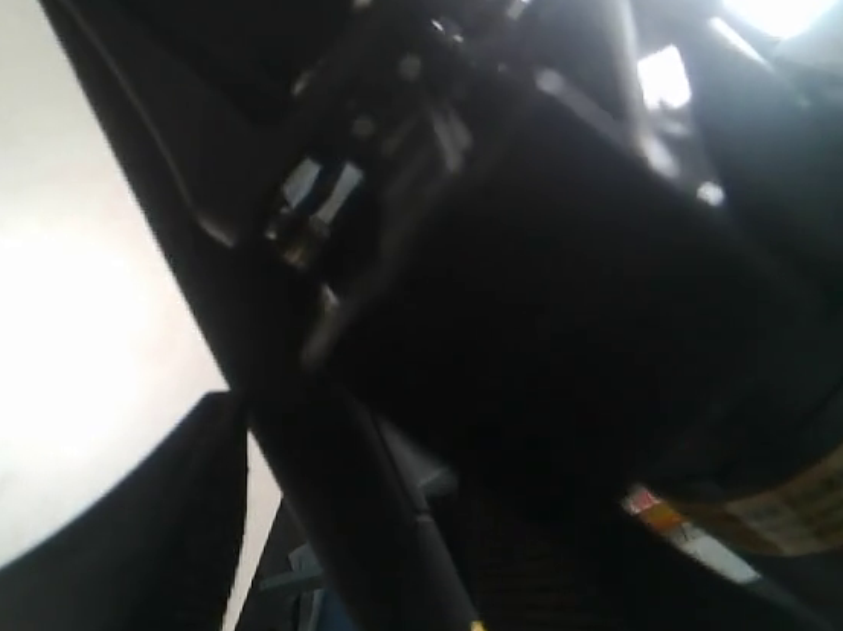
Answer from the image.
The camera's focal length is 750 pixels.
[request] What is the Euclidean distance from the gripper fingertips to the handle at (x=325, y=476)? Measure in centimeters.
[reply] 1.5 cm
